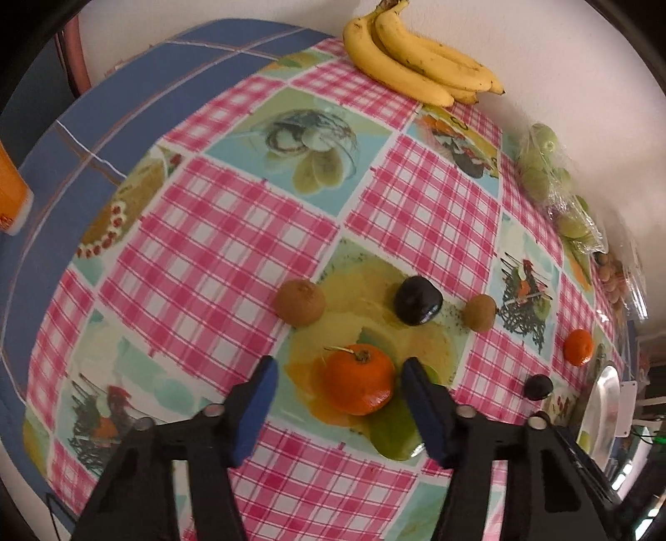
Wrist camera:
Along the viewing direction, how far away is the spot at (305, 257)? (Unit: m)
0.151 m.

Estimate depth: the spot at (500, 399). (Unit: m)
0.162 m.

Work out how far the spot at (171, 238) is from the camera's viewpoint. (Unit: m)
0.134 m.

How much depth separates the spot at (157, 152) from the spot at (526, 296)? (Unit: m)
0.051 m.

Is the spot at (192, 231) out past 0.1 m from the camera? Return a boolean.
True

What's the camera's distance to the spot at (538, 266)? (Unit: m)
0.207 m.

